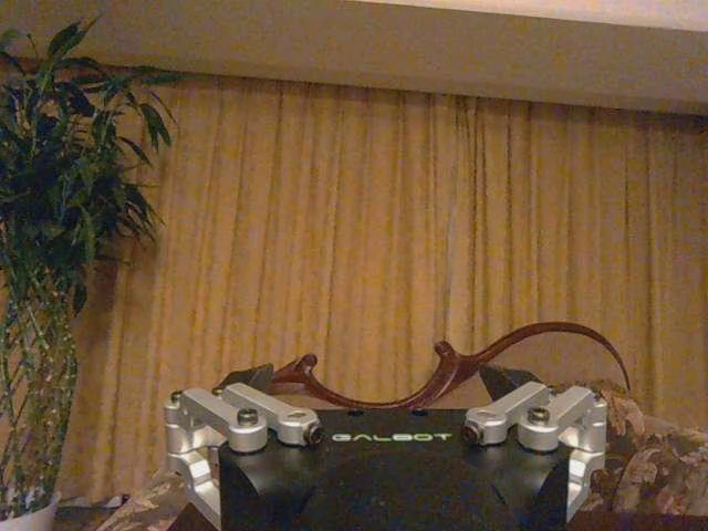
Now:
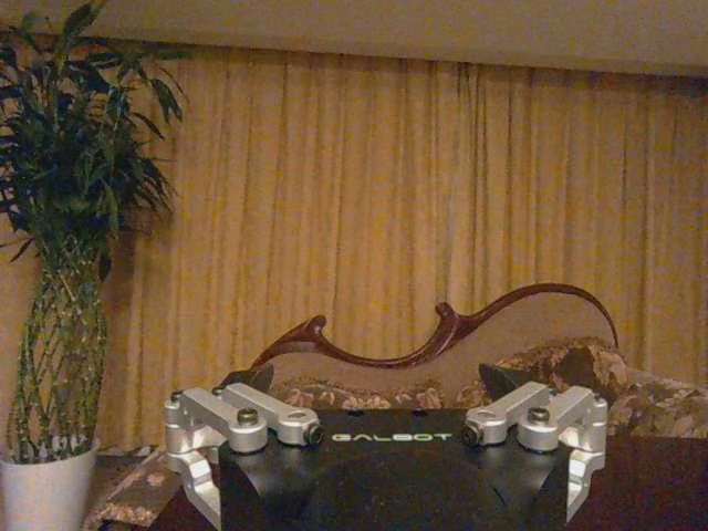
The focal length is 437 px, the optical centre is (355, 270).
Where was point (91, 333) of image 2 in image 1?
[59, 371]
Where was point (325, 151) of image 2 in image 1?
[320, 181]
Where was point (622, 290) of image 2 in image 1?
[627, 330]
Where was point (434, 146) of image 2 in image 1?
[432, 179]
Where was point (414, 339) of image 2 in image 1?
[411, 381]
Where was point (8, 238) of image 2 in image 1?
out of view
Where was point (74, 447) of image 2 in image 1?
[30, 502]
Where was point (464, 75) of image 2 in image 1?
[462, 108]
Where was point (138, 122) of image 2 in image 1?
[125, 147]
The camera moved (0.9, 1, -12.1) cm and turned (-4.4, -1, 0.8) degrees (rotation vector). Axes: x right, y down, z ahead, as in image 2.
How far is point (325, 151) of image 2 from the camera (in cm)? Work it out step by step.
Match in image 1: (320, 181)
Lens distortion: small
Without the rotation = (320, 181) rotated by (4.4, 1, -0.8) degrees = (326, 146)
Parallax in y = 146 - 151 = -5 px, too small to triangulate
Estimated depth: about 247.3 cm
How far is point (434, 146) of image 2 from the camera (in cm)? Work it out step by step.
Match in image 1: (432, 179)
Lens distortion: small
Without the rotation = (432, 179) rotated by (4.4, 1, -0.8) degrees = (440, 142)
Parallax in x = 440 - 434 = 6 px, too small to triangulate
Estimated depth: about 250.1 cm
